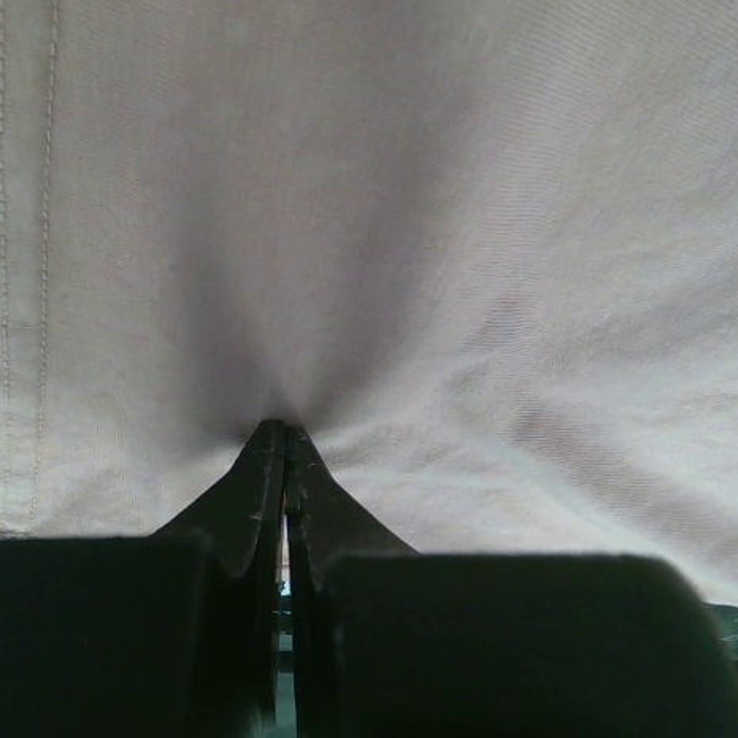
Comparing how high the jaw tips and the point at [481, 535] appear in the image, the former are higher.
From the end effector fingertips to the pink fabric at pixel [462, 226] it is 0.067 m.
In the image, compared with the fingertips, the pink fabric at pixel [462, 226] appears higher.
